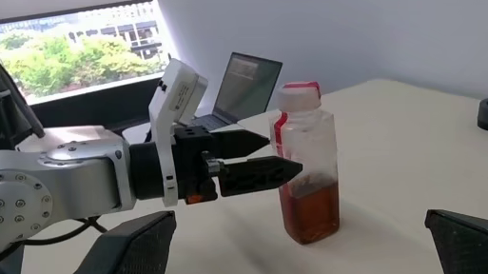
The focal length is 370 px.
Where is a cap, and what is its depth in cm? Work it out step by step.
Location: (301, 96)
Opposite edges: (278, 99), (319, 93)
Size in pixels = sqrt((319 - 278)^2 + (99 - 93)^2) = 41 px
Real size: about 3.9 cm
Depth = focal length * real size / size in pixels = 370 * 3.9 / 41 = 35.2 cm
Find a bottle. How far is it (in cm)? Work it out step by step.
Location: (302, 134)
Opposite edges: (298, 83), (312, 242)
Size in pixels = sqrt((312 - 298)^2 + (242 - 83)^2) = 160 px
Real size: about 16.3 cm
Depth = focal length * real size / size in pixels = 370 * 16.3 / 160 = 37.7 cm
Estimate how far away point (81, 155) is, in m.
0.28
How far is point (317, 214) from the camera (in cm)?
38.3
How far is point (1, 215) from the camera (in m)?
0.26
